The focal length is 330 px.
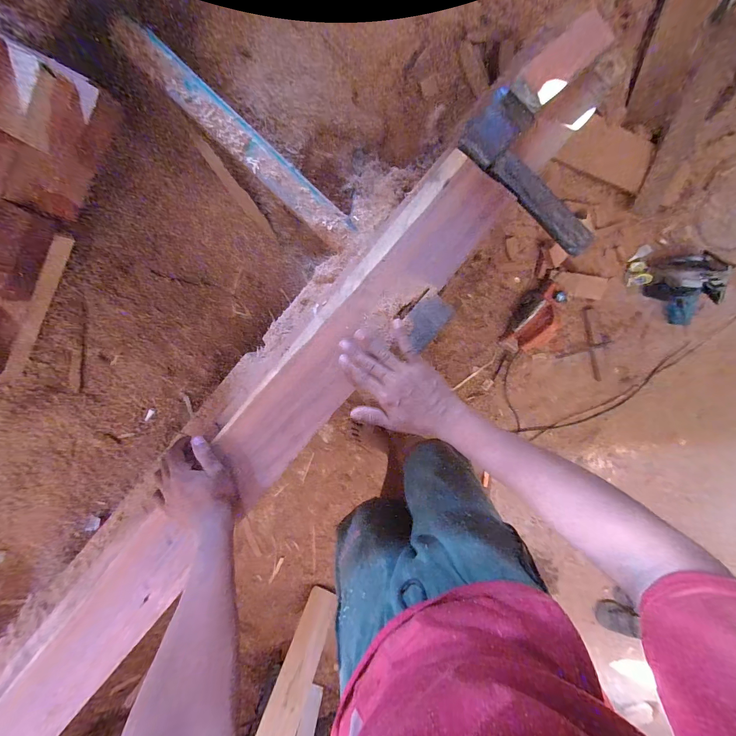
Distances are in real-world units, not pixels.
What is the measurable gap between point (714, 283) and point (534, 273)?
52.7 centimetres

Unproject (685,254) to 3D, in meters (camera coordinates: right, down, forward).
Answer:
(1.098, -0.393, 1.153)

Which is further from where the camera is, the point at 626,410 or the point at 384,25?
the point at 626,410

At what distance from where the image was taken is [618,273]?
1210 millimetres

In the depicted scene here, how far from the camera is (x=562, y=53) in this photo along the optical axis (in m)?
0.433

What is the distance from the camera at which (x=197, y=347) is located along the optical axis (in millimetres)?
851

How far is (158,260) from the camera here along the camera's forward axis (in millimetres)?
875

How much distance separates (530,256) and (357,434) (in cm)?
89.1

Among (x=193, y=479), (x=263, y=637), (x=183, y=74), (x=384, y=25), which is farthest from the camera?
(x=263, y=637)

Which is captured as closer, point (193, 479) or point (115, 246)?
point (193, 479)

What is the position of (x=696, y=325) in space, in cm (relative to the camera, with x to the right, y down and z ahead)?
(122.8, -15.9, 124.3)

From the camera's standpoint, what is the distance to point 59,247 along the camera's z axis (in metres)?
0.435

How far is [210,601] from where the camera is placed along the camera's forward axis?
33.0cm

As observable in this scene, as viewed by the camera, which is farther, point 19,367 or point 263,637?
point 263,637

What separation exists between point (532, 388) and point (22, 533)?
4.992 ft

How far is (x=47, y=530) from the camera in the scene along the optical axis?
74.5 cm

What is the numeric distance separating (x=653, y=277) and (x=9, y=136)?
64.47 inches

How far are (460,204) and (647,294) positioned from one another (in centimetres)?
111.3

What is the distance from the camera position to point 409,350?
1.469ft

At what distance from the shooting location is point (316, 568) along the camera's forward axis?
1275 mm

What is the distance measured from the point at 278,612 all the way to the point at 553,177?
1858mm

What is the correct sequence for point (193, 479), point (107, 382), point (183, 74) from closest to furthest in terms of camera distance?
point (193, 479)
point (183, 74)
point (107, 382)

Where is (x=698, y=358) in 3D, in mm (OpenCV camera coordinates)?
(1264, -35, 1274)
